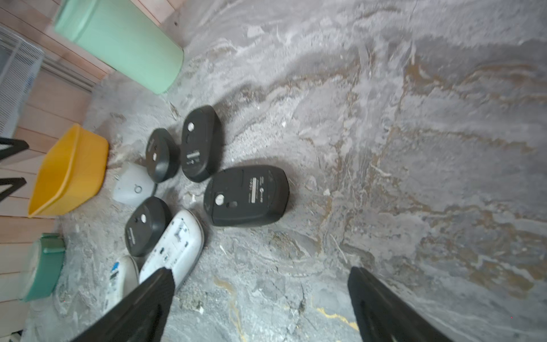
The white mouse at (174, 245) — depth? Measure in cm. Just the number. 22.7
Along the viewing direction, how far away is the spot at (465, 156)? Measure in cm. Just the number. 13.4
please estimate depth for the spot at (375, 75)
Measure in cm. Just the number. 18.0
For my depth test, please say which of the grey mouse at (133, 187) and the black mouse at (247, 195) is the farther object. grey mouse
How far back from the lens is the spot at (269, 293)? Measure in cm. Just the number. 18.1
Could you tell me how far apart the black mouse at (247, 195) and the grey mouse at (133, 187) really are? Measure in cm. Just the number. 22.2
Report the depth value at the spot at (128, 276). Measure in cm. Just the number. 26.2
